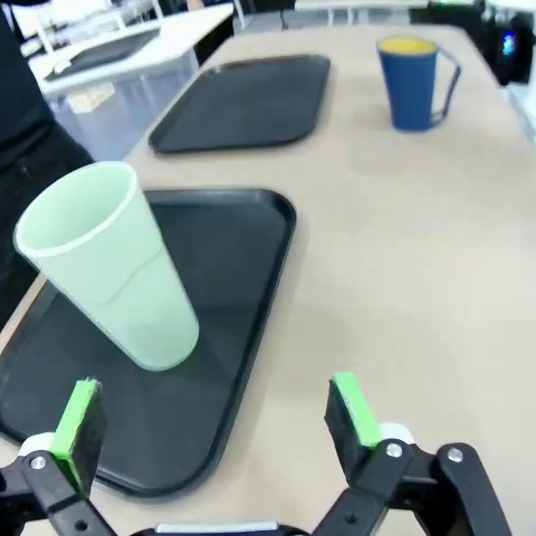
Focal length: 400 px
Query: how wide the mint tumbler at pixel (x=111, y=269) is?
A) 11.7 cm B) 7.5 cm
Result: B
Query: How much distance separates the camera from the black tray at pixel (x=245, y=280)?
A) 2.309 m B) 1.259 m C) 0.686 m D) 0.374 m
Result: D
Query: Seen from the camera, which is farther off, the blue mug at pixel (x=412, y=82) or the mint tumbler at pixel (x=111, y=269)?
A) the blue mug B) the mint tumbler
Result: A
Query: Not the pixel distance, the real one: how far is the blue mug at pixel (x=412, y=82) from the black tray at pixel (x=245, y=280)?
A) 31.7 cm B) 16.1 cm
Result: A
